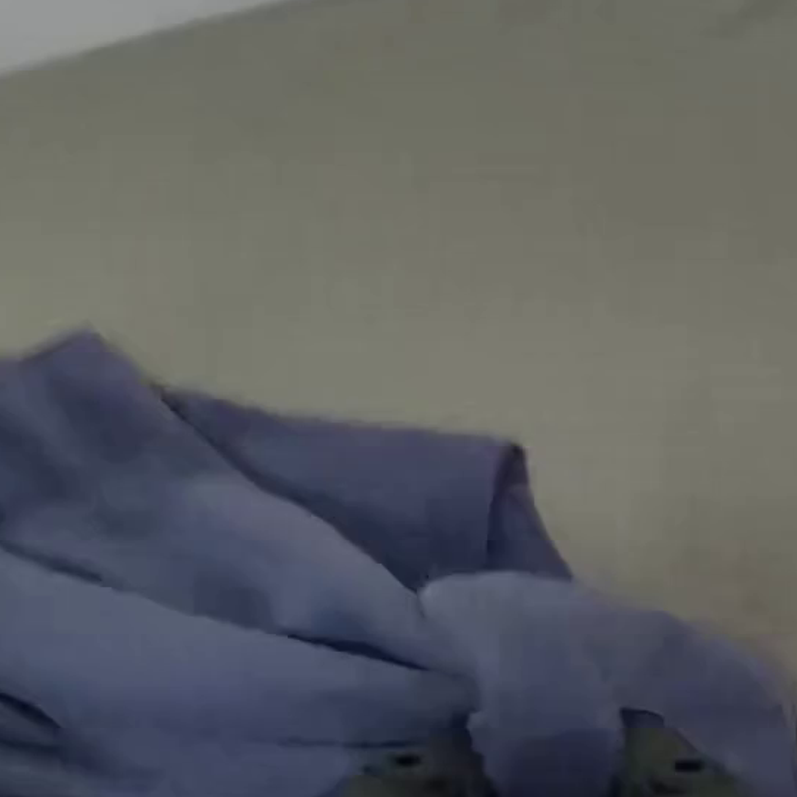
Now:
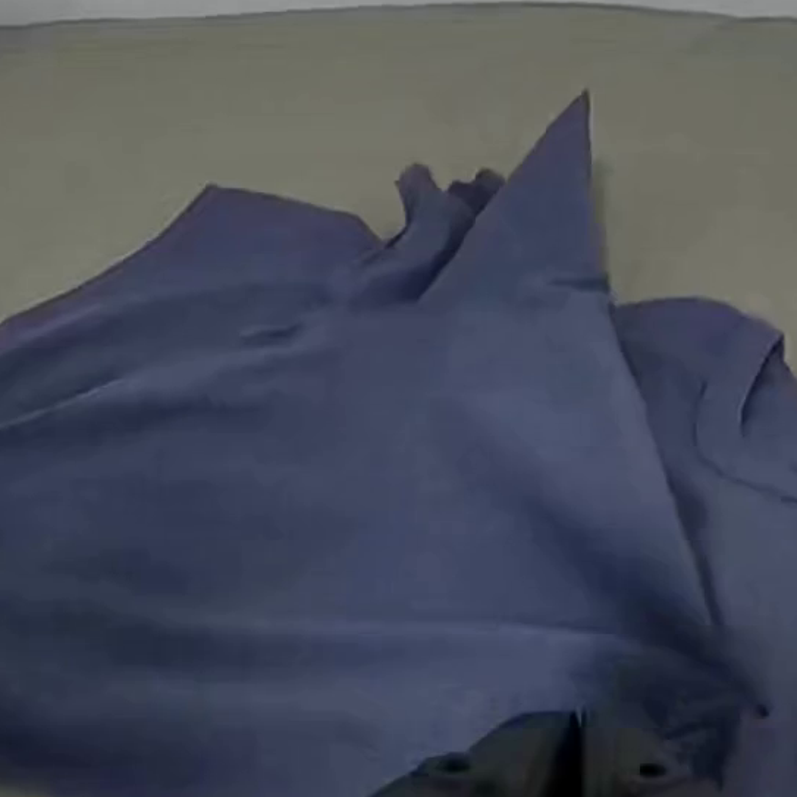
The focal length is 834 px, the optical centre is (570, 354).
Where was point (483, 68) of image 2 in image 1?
[281, 87]
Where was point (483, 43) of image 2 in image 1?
[288, 51]
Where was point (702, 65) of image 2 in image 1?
[532, 34]
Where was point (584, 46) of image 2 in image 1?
[398, 34]
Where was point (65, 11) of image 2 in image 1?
out of view
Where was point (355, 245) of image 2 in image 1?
[89, 396]
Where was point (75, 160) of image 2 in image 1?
out of view
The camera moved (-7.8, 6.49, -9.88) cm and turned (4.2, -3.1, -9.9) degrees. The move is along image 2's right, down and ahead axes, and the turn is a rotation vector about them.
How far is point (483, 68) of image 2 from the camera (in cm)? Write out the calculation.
Same point in image 1: (281, 87)
Lens distortion: too large to triangulate
Depth ≈ 73.0 cm
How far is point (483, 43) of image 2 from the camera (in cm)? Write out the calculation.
Same point in image 1: (288, 51)
Lens distortion: too large to triangulate
Depth ≈ 80.4 cm
